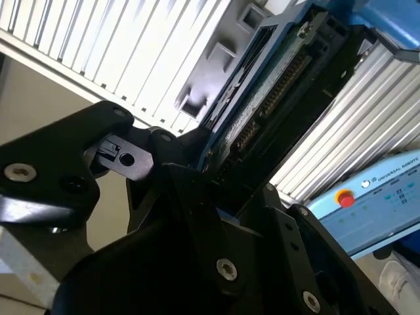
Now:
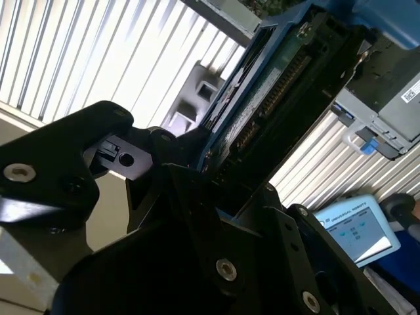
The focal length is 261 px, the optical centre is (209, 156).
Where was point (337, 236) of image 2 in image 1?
[380, 201]
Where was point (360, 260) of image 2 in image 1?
[403, 229]
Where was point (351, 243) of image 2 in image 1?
[395, 208]
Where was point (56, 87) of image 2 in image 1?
[78, 23]
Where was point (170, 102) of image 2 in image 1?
[206, 39]
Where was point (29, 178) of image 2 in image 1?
on the gripper
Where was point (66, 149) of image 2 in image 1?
on the gripper
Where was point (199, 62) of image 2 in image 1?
out of view
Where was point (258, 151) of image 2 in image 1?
moved
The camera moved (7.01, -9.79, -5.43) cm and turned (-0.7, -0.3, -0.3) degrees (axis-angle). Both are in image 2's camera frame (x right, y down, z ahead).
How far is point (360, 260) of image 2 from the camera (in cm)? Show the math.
Same point in image 1: (403, 229)
Lens distortion: small
Corrected for the turn = (403, 229) rotated by (0.7, 0.3, 0.3) degrees = (404, 227)
Disparity in x = 404 - 360 = 44 px
Pixels from centre = 404 - 209 = 195 px
Depth = (focal length × move right - pixels from centre × move ahead) / disparity = (261 × 7.01 - 195 × (-5.43)) / 44 = (1829.61 - (-1058.85)) / 44 = 2888.46 / 44 = 65.6 cm
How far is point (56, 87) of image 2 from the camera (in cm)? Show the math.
Same point in image 1: (78, 23)
Lens distortion: small
Corrected for the turn = (78, 23) rotated by (0.7, 0.3, 0.3) degrees = (80, 19)
Disparity in y = 19 - 87 = -68 px
Pixels from centre = 19 - 156 = -137 px
Depth = (focal length × move down - pixels from centre × move ahead) / disparity = (261 × (-9.79) - (-137) × (-5.43)) / (-68) = (-2555.19 - 743.91) / (-68) = -3299.1 / (-68) = 48.5 cm
